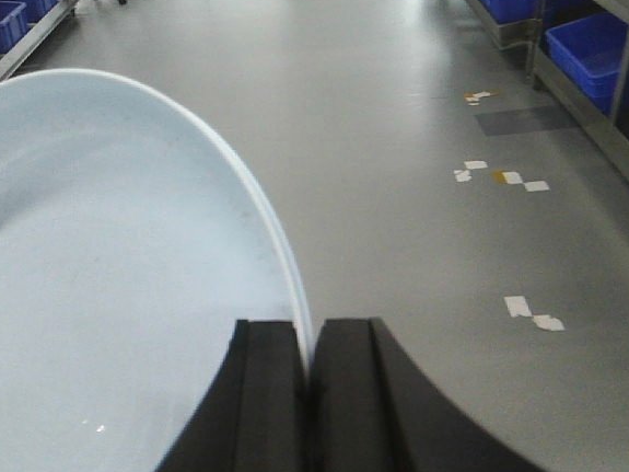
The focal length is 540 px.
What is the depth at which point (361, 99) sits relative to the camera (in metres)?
2.299

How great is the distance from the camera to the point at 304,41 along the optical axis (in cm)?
287.8

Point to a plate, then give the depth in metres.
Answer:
(98, 296), 0.178 metres

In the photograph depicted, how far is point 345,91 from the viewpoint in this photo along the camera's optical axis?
2.373 meters

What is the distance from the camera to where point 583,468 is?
3.507 feet

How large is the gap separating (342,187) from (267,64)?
47.28 inches

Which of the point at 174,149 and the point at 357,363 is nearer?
the point at 357,363

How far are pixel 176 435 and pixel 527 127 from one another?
203.0 centimetres

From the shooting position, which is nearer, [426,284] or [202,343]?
[202,343]

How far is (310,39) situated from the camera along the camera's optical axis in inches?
113.45

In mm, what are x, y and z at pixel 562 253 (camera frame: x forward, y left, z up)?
(1484, -668, -46)

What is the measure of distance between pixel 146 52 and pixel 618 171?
250.8 cm

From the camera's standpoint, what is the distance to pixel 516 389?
1.190m

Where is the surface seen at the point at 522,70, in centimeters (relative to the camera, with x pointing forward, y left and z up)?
(229.8, -88.1, 70.3)

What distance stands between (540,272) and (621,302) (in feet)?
0.632

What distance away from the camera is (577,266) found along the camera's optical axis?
1443mm

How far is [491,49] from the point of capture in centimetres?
248.9

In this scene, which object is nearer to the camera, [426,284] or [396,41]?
[426,284]
